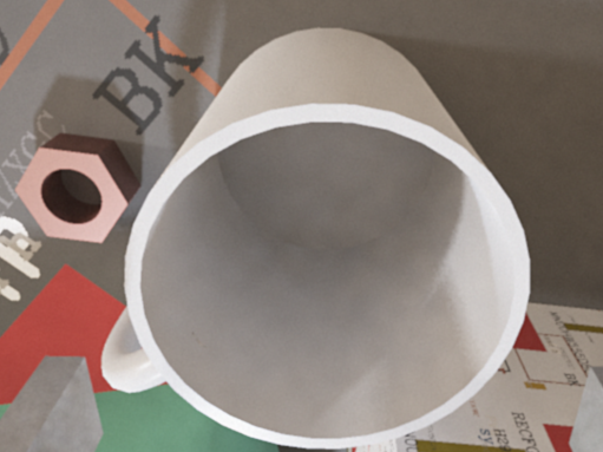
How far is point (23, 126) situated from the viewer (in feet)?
0.679

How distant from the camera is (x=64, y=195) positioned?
0.214 meters

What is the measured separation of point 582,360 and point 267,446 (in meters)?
0.133

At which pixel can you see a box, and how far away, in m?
[532, 418], 0.169 m

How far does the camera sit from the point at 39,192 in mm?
199

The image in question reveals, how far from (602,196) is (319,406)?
13.7cm

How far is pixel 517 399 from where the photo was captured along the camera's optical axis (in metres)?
0.176

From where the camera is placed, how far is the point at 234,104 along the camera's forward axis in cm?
12.0

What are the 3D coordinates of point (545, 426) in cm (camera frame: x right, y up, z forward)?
(7.2, -5.9, 16.7)

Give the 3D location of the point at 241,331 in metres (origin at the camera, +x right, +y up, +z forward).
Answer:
(-0.016, -0.029, 0.160)

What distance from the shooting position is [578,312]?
22.7 cm

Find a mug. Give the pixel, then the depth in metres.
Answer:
(322,254), 0.216 metres

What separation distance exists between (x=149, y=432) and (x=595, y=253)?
0.617ft

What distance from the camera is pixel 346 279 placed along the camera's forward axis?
0.650ft

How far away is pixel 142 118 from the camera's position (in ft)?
0.669

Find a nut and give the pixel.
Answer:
(61, 203)
